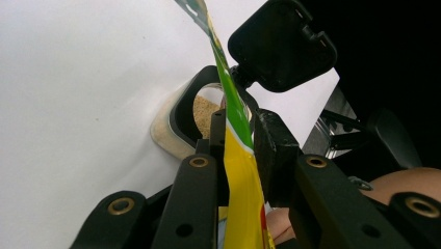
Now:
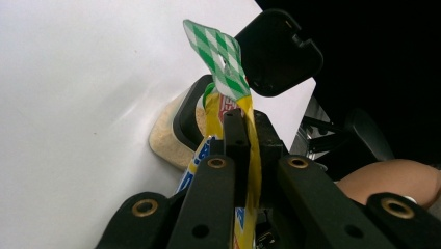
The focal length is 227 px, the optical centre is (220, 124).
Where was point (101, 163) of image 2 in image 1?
[101, 149]
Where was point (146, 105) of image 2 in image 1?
[151, 93]
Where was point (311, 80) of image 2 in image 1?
[333, 73]
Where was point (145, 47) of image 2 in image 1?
[154, 33]
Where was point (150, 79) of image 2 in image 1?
[157, 67]
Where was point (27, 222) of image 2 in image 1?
[28, 201]
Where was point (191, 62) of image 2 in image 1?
[202, 51]
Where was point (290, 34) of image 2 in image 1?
[300, 25]
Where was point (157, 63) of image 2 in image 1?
[166, 51]
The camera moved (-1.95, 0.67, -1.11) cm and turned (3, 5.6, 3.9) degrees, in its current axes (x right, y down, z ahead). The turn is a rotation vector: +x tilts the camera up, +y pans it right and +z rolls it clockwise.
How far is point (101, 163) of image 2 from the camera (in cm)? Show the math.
In image 1: (101, 149)
Lens distortion: small
With the camera's turn undone = (101, 149) rotated by (-3, -5.6, -3.9) degrees = (73, 172)
Disparity in x = 73 − 101 = -28 px
Pixels from centre = 73 − 220 = -147 px
Depth = (focal length × move right − pixels from centre × move ahead) ÷ disparity = (227 × (-1.95) − (-147) × (-1.11)) ÷ (-28) = (-442.65 − 163.17) ÷ (-28) = -605.82 ÷ (-28) = 21.6 cm
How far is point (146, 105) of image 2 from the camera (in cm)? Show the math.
In image 1: (151, 93)
Lens distortion: small
With the camera's turn undone = (151, 93) rotated by (-3, -5.6, -3.9) degrees = (125, 110)
Disparity in x = 125 − 146 = -21 px
Pixels from centre = 125 − 220 = -95 px
Depth = (focal length × move right − pixels from centre × move ahead) ÷ disparity = (227 × (-1.95) − (-95) × (-1.11)) ÷ (-21) = (-442.65 − 105.45) ÷ (-21) = -548.1 ÷ (-21) = 26.1 cm
